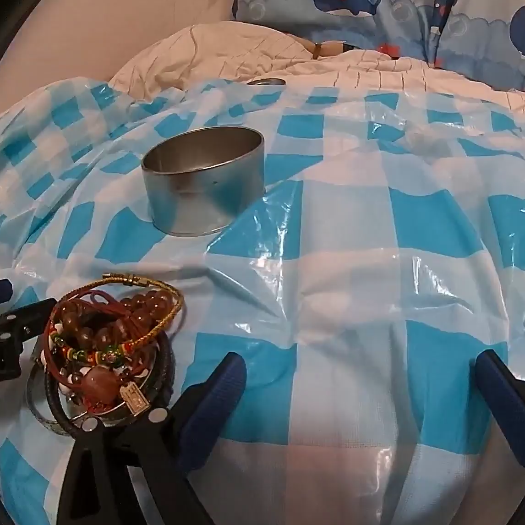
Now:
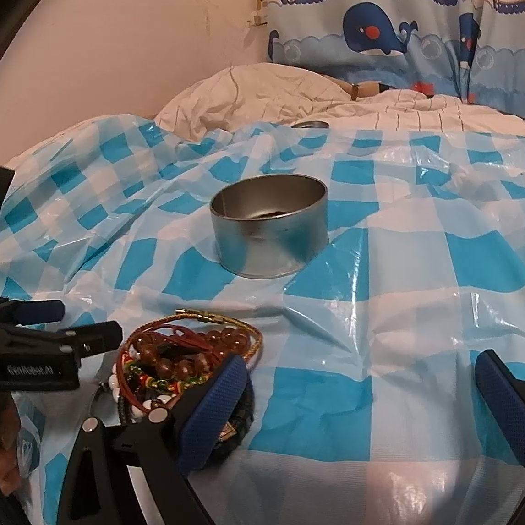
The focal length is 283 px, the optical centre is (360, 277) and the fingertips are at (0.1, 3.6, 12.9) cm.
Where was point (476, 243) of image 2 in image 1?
[423, 202]
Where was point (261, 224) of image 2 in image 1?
[190, 177]
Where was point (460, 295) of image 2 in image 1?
[400, 258]
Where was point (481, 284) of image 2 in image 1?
[424, 246]
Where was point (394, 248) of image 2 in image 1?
[331, 203]
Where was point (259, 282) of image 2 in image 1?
[187, 240]
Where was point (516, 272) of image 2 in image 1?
[466, 237]
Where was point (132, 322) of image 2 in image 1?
[65, 292]
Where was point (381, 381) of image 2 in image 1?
[308, 350]
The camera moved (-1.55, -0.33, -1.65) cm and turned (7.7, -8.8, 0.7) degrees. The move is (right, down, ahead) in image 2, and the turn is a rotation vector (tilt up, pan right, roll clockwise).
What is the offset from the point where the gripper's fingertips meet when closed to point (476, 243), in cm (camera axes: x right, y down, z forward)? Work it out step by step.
Match in image 1: (423, 202)
Lens distortion: small
Without the rotation = (423, 202) rotated by (-7.7, 8.8, -0.7) degrees = (468, 238)
Parallax in x = 468 − 476 = -8 px, too small to triangulate
Depth ≈ 18.5 cm
Right of the camera ≈ 8.1 cm
Down from the camera ≈ -2.4 cm
Offset = (right, down, depth) − fingertips = (8.1, -2.4, 18.5) − (0.1, 3.6, 12.9) = (8.0, -6.0, 5.6) cm
Between the fingers? no
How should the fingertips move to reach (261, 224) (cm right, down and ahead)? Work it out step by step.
Match in image 1: (190, 177)
Lens distortion: too large to triangulate
Depth ≈ 17.9 cm
Right of the camera ≈ -6.6 cm
Down from the camera ≈ -3.6 cm
Offset = (right, down, depth) − fingertips = (-6.6, -3.6, 17.9) − (0.1, 3.6, 12.9) = (-6.7, -7.2, 5.0) cm
Between the fingers? no
